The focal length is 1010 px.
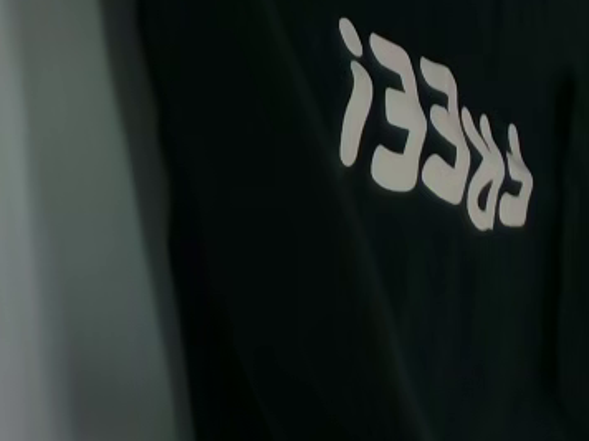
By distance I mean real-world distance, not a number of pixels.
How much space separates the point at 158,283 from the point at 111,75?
0.049 metres

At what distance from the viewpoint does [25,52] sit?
20.2 centimetres

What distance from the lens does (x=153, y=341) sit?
228mm

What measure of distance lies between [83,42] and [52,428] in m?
0.083

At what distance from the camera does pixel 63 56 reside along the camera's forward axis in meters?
0.212

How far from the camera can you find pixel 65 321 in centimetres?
20.5

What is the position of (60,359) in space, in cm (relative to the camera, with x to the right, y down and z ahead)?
(-4.7, 2.8, 20.2)

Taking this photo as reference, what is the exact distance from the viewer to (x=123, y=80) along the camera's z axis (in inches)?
8.97

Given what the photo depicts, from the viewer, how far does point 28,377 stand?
0.194 metres

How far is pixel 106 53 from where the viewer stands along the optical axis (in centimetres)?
22.4

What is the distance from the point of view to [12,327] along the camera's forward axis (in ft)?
0.630

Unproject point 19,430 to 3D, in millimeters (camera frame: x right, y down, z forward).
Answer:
(-53, 40, 191)

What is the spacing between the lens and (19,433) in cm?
19.1

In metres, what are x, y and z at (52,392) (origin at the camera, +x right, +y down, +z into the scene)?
(-0.048, 0.035, 0.199)
